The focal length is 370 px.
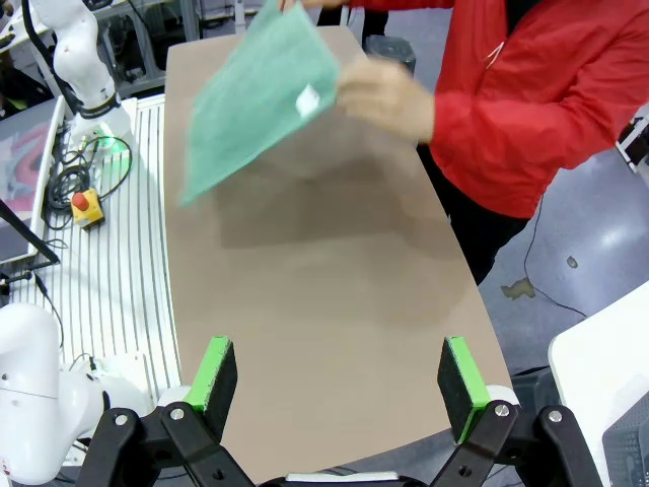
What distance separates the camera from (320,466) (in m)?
0.55

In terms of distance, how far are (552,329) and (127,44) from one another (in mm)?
3196

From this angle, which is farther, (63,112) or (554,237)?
(554,237)

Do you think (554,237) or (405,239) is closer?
(405,239)

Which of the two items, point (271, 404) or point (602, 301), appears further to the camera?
point (602, 301)

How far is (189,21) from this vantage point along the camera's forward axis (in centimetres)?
173.1

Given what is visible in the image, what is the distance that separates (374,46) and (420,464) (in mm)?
2110

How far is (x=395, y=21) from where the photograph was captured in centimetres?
274.7

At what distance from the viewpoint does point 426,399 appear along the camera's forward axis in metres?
0.61

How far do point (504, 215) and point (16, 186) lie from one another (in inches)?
53.20

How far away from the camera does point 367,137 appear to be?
0.86 meters

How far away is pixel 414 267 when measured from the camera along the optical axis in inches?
28.52

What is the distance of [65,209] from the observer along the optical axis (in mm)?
842

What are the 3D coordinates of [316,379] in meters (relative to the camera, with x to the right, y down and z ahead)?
(-0.016, 0.221, 0.614)

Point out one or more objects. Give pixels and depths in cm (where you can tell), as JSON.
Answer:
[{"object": "towel", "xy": [259, 96]}, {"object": "red button", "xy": [86, 206], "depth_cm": 78.7}]

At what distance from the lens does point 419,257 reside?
2.414 feet

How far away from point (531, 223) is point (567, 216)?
34.1 cm

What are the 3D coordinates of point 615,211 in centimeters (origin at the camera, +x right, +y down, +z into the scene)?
(209.7, -29.9, 206.5)
